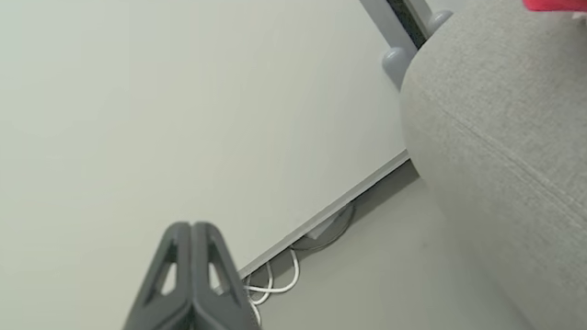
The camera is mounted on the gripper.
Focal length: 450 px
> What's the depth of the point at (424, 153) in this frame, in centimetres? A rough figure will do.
Approx. 44cm.
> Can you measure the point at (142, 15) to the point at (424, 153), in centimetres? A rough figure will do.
Approx. 43cm.
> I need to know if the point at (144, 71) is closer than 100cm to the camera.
Yes.
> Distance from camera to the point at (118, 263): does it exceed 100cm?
No.
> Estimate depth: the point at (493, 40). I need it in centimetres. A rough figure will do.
Approx. 39cm.
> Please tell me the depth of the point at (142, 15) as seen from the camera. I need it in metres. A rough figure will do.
Approx. 0.64m.
